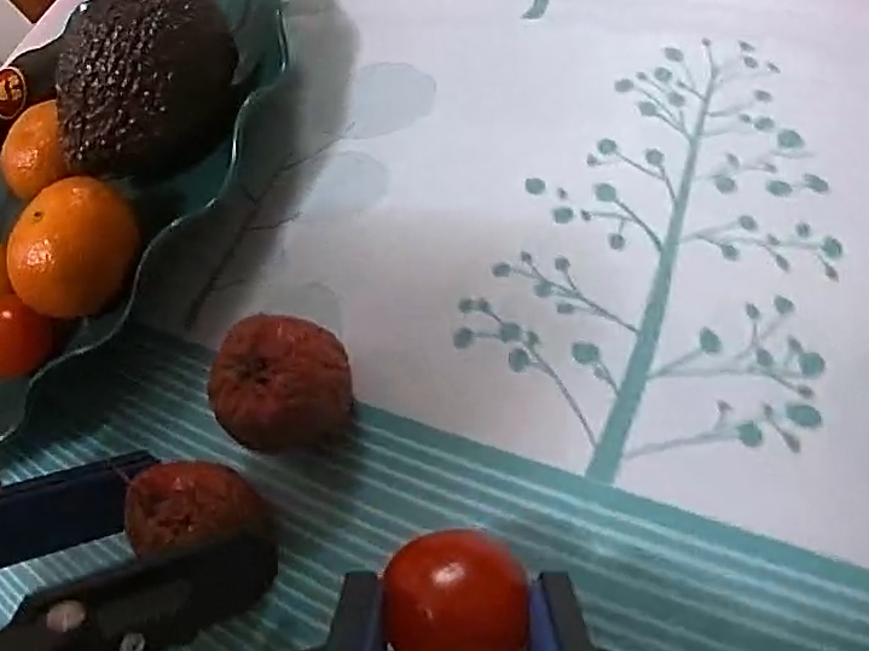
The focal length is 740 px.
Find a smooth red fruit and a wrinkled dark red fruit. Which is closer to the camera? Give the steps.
Smooth red fruit: pixel (12, 341), depth ≈ 20.1 cm
Wrinkled dark red fruit: pixel (281, 373), depth ≈ 15.0 cm
Depths: 15.0 < 20.1
Closer: wrinkled dark red fruit
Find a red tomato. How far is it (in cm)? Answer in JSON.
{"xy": [455, 586], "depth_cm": 11.8}
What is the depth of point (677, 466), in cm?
13.8
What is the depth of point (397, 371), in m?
0.17
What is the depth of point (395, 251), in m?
0.18
